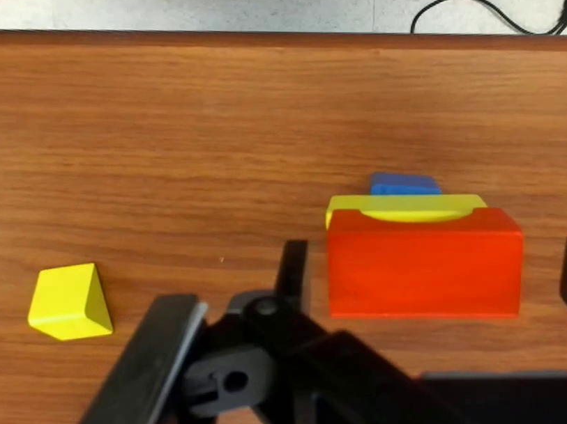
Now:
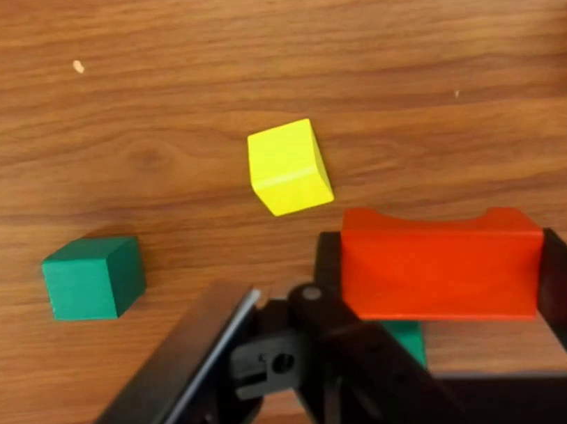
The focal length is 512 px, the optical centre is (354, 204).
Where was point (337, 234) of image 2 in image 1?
on the gripper
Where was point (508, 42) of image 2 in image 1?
[265, 225]
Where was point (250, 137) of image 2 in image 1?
[42, 272]
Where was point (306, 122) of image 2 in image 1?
[91, 266]
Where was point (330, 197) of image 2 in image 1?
[108, 330]
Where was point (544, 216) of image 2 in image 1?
hidden
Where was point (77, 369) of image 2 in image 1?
out of view
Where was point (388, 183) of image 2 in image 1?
hidden
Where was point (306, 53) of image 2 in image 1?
[96, 209]
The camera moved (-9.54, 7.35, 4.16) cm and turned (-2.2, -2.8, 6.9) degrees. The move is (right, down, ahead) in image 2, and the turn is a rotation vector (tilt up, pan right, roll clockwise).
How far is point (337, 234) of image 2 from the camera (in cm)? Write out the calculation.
Match in image 1: it moves with the camera, so can't triangulate
Depth by eye: about 15.6 cm
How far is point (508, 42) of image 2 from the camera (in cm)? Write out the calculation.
Match in image 1: (265, 225)
Lens distortion: small
With the camera's turn undone = (265, 225) rotated by (2.2, 2.8, -6.9) degrees = (293, 214)
Shift in x = 293 - 508 = -215 px
Pixels from centre = 293 - 354 = -61 px
Depth = (focal length * move right - pixels from centre * move ahead) / shift = (512 * (-9.54) - (-61) * 4.16) / (-215) = (-4884.48 - (-253.76)) / (-215) = -4630.72 / (-215) = 21.5 cm
